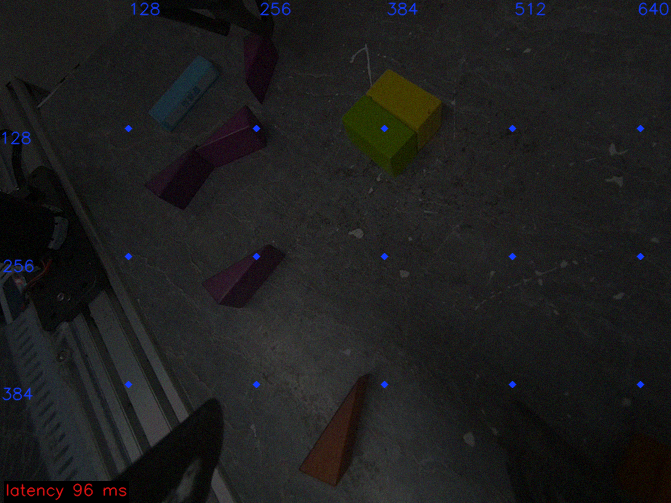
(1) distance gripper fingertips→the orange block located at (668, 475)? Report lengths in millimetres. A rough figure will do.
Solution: 163
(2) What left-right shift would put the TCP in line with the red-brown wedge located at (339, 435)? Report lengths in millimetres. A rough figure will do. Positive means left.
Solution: 19
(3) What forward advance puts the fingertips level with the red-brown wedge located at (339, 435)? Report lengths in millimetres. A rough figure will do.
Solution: 46
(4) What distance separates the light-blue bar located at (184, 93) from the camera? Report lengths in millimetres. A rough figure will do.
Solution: 313
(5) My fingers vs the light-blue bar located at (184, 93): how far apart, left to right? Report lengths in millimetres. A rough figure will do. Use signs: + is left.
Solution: 207
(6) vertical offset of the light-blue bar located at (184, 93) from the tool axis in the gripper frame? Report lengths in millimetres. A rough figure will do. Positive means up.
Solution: 95
